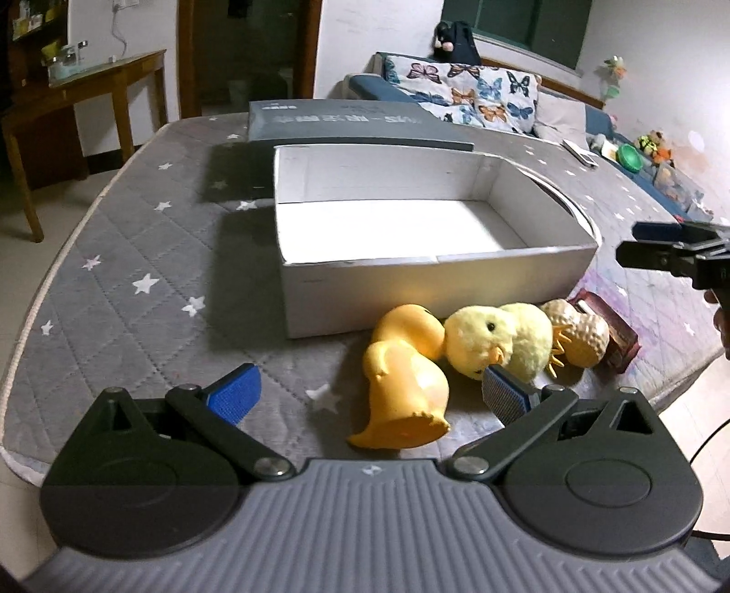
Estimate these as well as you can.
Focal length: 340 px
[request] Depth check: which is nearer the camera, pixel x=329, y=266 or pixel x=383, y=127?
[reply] pixel x=329, y=266
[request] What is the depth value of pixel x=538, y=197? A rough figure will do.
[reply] 13 inches
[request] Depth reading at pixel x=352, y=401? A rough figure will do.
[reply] 8 inches
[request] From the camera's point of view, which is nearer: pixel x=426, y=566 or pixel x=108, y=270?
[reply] pixel x=426, y=566
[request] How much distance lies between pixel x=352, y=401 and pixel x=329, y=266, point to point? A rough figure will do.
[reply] 3 inches
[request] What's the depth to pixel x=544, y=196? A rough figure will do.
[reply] 13 inches
